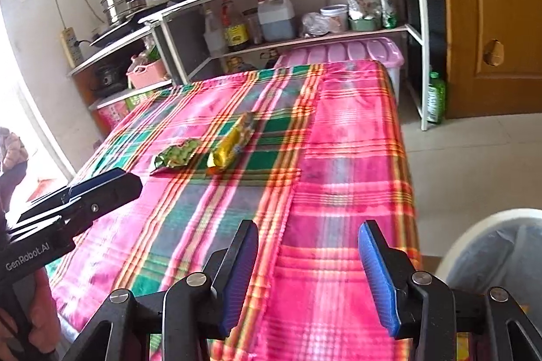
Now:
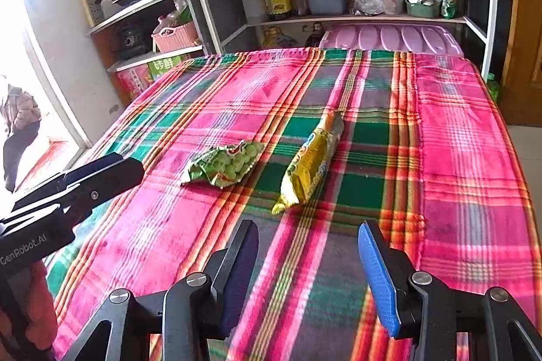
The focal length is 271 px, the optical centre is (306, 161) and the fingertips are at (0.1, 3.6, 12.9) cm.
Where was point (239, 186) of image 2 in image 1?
[186, 169]
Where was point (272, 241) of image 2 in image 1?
[202, 196]
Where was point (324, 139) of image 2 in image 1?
[237, 130]
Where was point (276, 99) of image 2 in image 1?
[217, 113]
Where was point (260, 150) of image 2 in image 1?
[200, 145]
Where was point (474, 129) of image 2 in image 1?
[358, 110]
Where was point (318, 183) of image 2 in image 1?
[234, 158]
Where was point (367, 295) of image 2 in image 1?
[255, 219]
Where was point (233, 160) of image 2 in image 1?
[181, 151]
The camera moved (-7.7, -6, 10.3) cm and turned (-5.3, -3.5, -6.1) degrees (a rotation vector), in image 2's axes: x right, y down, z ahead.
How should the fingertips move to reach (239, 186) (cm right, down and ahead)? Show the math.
In image 1: (186, 169)
Lens distortion: small
With the camera's turn undone = (186, 169) rotated by (5.3, 3.5, 6.1) degrees = (206, 132)
Shift in y = 132 − 186 = -54 px
Pixels from centre = 132 − 161 = -29 px
Depth = (focal length × move down − pixels from centre × move ahead) ÷ shift = (271 × (-6) − (-29) × 10.3) ÷ (-54) = (-1626 − (-298.7)) ÷ (-54) = -1327.3 ÷ (-54) = 24.6 cm
Right of the camera = (x − centre x) × depth ÷ focal length = (239 − 306) × 24.6 ÷ 271 = -6.1 cm
Down from the camera = (y − centre y) × depth ÷ focal length = (186 − 161) × 24.6 ÷ 271 = 2.3 cm
From the fingertips = (right, down, depth) − fingertips = (-6.1, 2.3, 24.6) − (0.1, 3.6, 12.9) = (-6.2, -1.3, 11.7) cm
Between the fingers? no
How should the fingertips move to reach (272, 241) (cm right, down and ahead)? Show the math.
In image 1: (202, 196)
Lens distortion: small
With the camera's turn undone = (202, 196) rotated by (5.3, 3.5, 6.1) degrees = (219, 160)
Shift in y = 160 − 241 = -81 px
Pixels from centre = 160 − 161 = -1 px
Depth = (focal length × move down − pixels from centre × move ahead) ÷ shift = (271 × (-6) − (-1) × 10.3) ÷ (-81) = (-1626 − (-10.3)) ÷ (-81) = -1615.7 ÷ (-81) = 19.9 cm
Right of the camera ≈ -2.6 cm
Down from the camera ≈ 6.2 cm
From the fingertips = (right, down, depth) − fingertips = (-2.6, 6.2, 19.9) − (0.1, 3.6, 12.9) = (-2.7, 2.6, 7.0) cm
Between the fingers? no
